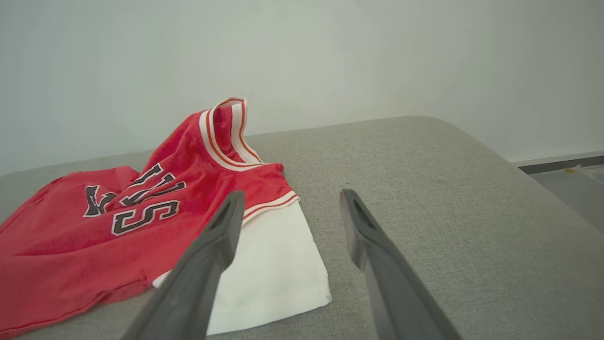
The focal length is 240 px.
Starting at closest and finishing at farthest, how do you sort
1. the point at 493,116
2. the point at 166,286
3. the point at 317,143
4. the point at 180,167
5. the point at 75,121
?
the point at 166,286
the point at 180,167
the point at 317,143
the point at 75,121
the point at 493,116

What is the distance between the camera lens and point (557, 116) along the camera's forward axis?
0.691m

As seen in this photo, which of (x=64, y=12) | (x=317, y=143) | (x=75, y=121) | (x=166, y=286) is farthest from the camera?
(x=75, y=121)

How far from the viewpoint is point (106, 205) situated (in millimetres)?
252

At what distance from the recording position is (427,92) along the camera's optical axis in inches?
25.20

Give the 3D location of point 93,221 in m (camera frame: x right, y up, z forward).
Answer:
(-0.224, -0.054, 0.242)

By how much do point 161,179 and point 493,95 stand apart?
813 millimetres

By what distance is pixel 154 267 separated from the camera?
8.31 inches

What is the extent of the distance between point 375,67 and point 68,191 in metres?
0.644

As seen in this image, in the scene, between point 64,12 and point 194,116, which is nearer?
point 194,116

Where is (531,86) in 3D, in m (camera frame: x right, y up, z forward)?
(0.626, 0.229, 0.643)

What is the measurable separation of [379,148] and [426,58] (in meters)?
0.379

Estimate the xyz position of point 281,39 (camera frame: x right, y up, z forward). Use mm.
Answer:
(-47, 296, 562)

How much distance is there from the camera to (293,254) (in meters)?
0.223

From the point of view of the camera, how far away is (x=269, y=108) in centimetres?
63.7

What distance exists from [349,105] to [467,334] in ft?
1.862

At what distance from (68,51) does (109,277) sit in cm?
62.1

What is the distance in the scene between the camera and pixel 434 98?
25.55 inches

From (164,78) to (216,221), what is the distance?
2.064 ft

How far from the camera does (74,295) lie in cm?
19.2

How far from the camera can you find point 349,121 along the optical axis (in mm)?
667

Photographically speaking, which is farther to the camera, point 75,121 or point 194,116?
point 75,121
